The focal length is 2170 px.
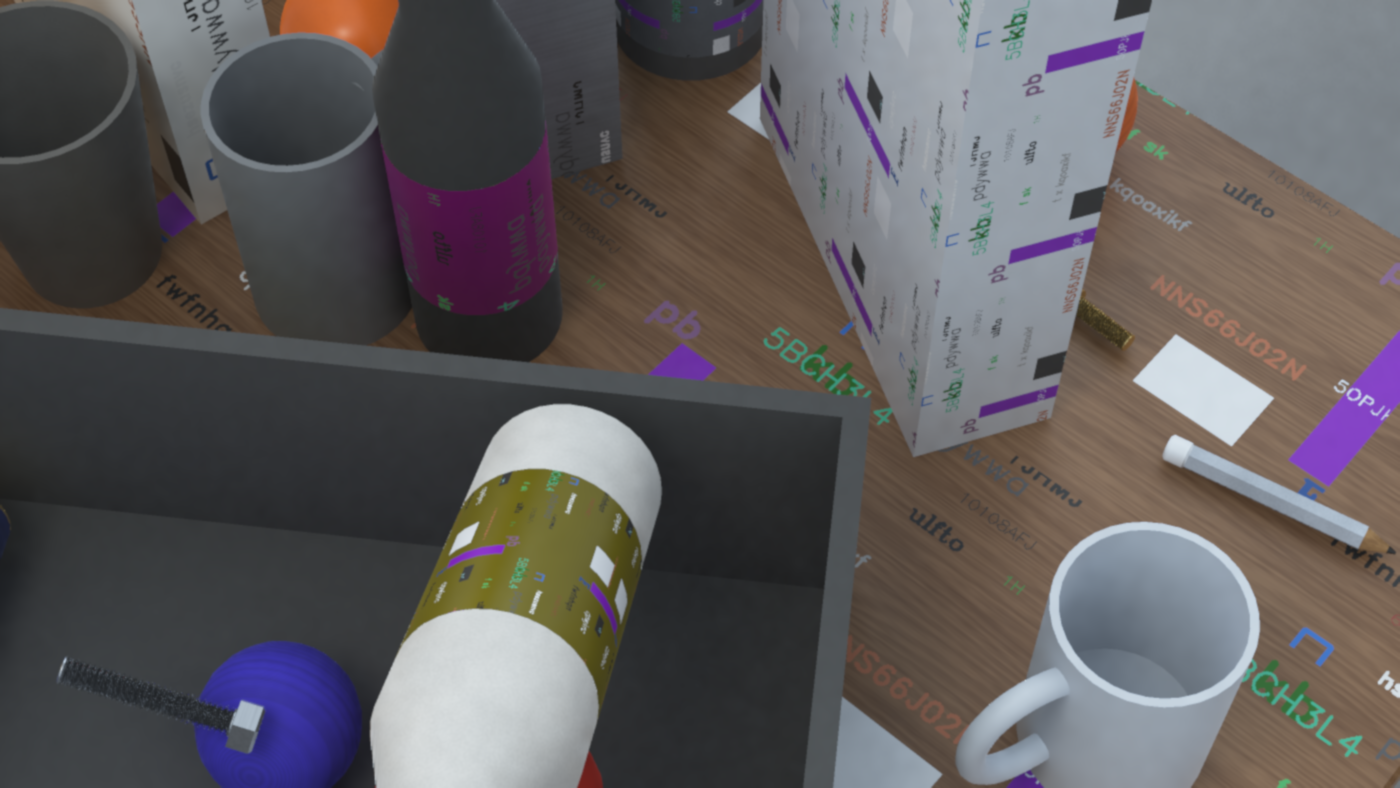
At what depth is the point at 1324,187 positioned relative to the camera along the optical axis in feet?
5.79

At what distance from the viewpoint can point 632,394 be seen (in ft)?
2.35

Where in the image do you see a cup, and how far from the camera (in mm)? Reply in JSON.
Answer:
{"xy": [85, 186], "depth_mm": 816}

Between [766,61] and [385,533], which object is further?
[766,61]

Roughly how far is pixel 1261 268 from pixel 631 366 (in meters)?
0.26

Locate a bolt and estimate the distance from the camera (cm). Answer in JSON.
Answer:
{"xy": [204, 713], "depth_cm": 70.6}

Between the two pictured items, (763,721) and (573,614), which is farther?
(763,721)

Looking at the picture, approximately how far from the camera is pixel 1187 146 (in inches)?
36.73

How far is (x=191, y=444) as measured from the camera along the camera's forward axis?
78.0cm

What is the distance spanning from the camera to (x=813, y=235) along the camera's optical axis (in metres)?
0.90

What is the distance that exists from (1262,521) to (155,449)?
1.361ft

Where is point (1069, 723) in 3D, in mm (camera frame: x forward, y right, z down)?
(722, 123, 110)

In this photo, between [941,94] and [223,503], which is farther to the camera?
[223,503]

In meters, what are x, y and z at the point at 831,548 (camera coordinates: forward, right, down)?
(0.685, 0.041, 0.049)

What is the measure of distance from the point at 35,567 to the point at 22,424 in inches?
2.48

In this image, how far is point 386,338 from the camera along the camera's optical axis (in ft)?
2.88

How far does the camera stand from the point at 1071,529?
2.715 ft

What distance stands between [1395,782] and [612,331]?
1.128 ft

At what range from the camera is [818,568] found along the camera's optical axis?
79.8 centimetres
